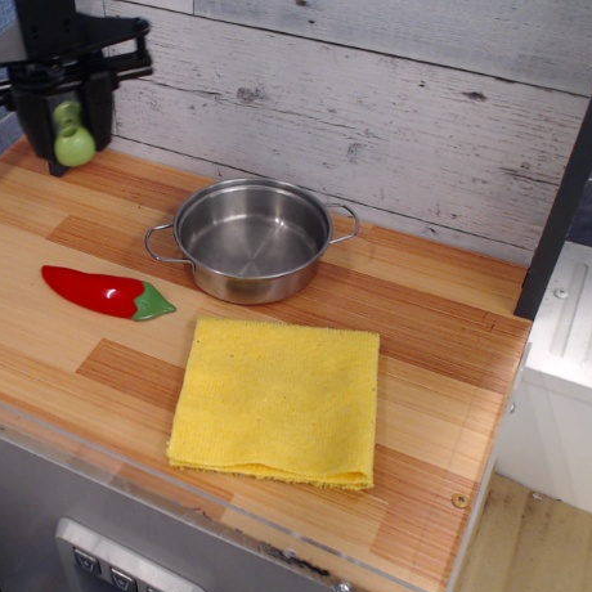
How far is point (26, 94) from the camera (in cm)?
40.7
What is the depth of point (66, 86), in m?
0.421
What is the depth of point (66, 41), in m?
0.395
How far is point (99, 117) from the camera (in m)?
0.431
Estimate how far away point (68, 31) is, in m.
0.391
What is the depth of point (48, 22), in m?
0.384
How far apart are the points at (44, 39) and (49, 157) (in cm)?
7.3
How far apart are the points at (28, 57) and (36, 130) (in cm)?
4.2
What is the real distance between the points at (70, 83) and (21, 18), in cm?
4.9
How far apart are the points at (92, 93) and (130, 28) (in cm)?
3.9
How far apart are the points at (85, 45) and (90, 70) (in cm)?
1.9
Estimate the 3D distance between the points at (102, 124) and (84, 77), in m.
0.027
